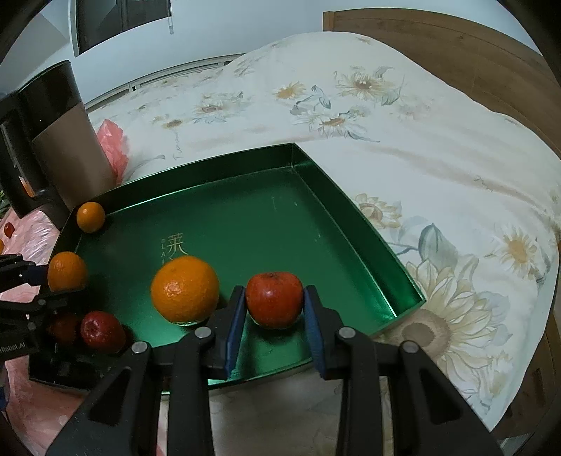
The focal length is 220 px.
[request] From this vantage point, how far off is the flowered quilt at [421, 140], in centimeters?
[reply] 27.6
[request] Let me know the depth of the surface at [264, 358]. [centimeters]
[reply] 11.7
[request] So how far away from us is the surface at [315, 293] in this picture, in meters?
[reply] 0.106
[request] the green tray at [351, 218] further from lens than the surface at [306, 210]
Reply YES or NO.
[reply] NO
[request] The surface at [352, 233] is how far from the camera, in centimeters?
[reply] 17.0
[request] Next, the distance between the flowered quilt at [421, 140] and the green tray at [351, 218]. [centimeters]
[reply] 26.0
